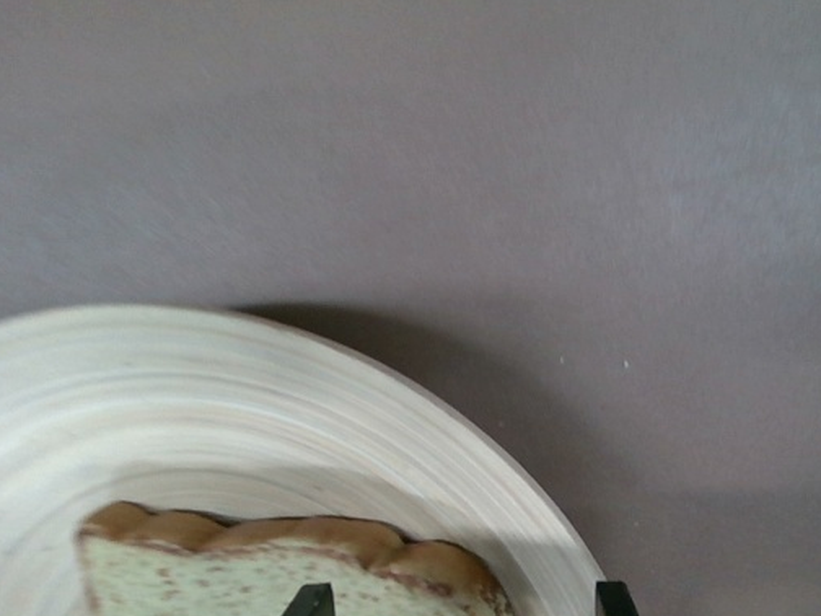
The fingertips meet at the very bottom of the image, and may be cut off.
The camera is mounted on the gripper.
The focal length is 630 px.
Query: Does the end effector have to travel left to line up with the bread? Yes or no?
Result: yes
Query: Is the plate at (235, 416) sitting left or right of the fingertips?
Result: left
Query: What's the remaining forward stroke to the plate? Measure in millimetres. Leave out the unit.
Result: 26
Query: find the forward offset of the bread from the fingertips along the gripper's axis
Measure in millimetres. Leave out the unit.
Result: 37
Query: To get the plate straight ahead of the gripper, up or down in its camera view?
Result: up
